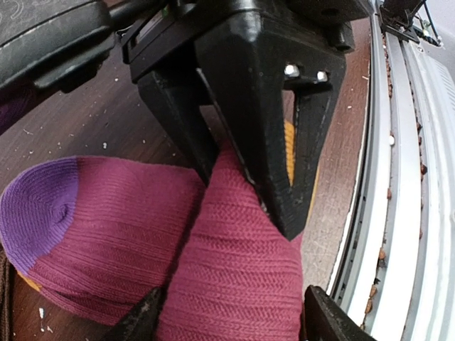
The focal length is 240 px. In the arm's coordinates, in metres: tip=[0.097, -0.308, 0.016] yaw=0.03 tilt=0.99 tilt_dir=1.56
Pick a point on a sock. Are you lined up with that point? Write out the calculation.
Sock: pixel (94, 227)
Spot straight below the gripper: (236, 299)
Error right in the image ≈ -0.065 m
Error up in the image ≈ 0.025 m
Image right, in the arm's axes = (cos(yaw), sin(yaw)) = (cos(0.03), sin(0.03)) = (1.000, 0.030)
Image up, in the arm's axes = (-sin(yaw), cos(yaw)) = (-0.030, 1.000)
Move = error right * image right + error up * image up = -0.065 * (1.000, 0.030) + 0.025 * (-0.030, 1.000) = (-0.066, 0.023) m
New position = tip + move = (0.097, -0.308) + (-0.066, 0.023) = (0.031, -0.285) m
Length of the move = sqrt((-0.066)^2 + 0.023^2) = 0.070 m
Lined up (within 0.02 m)? 0.070 >= 0.02, so no
